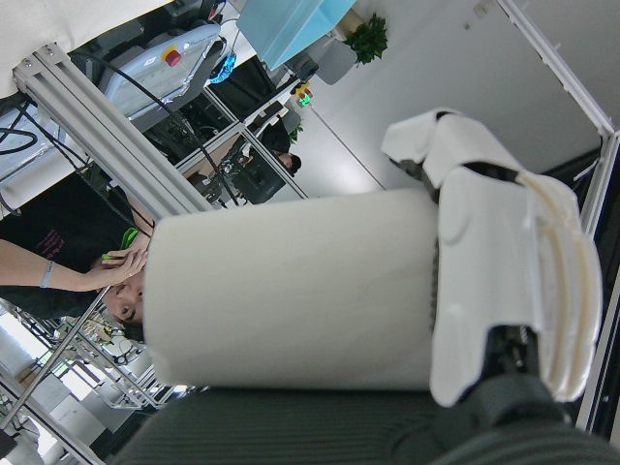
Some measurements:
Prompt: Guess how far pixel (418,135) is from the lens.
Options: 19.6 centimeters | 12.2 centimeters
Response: 12.2 centimeters

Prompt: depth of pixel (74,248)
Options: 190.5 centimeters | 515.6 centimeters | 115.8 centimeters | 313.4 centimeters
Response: 115.8 centimeters

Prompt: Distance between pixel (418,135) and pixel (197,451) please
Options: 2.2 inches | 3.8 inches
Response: 3.8 inches

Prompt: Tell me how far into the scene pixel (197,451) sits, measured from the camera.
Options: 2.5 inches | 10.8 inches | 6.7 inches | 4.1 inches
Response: 4.1 inches

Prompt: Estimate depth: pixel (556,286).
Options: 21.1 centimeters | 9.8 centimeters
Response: 9.8 centimeters

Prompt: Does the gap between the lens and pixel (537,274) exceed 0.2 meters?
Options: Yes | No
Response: No

